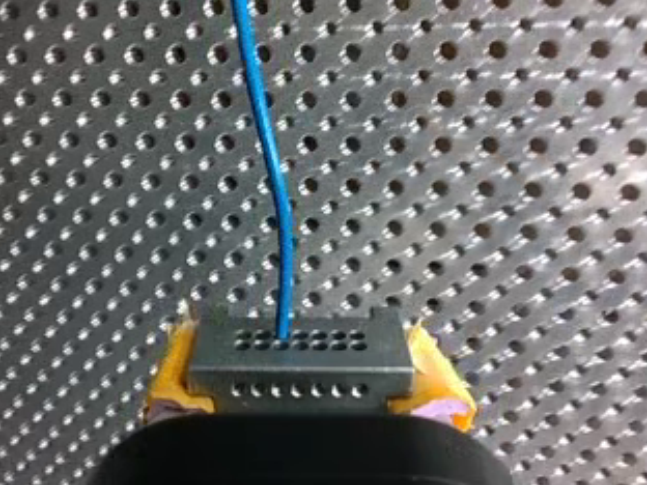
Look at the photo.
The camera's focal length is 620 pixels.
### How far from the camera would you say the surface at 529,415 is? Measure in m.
0.325 meters.

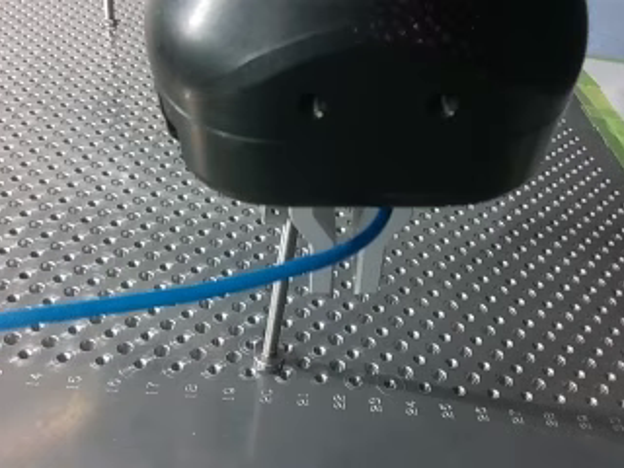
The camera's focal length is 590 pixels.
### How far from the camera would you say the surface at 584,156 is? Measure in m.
0.599 meters.

